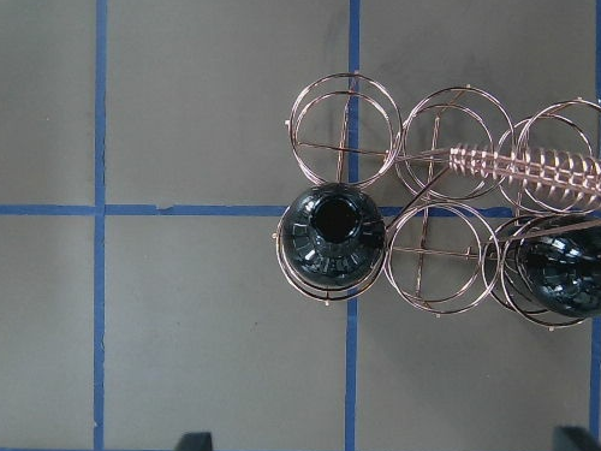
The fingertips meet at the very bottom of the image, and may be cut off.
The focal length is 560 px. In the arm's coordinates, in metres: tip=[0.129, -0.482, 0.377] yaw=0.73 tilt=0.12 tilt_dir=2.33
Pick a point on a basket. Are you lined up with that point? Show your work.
Basket: pixel (564, 174)
Spot straight below the gripper: (354, 307)
Error right in the image ≈ 0.077 m
Error up in the image ≈ 0.083 m
Image right, in the arm's axes = (cos(yaw), sin(yaw)) = (cos(0.73), sin(0.73)) = (0.745, 0.667)
Image up, in the arm's axes = (-sin(yaw), cos(yaw)) = (-0.667, 0.745)
Move = error right * image right + error up * image up = 0.077 * (0.745, 0.667) + 0.083 * (-0.667, 0.745) = (0.002, 0.113) m
Goal = tip + move = (0.129, -0.482) + (0.002, 0.113) = (0.131, -0.369) m
Distance to move = sqrt(0.002^2 + 0.113^2) = 0.113 m
Lined up (within 0.02 m)? 0.113 >= 0.02, so no
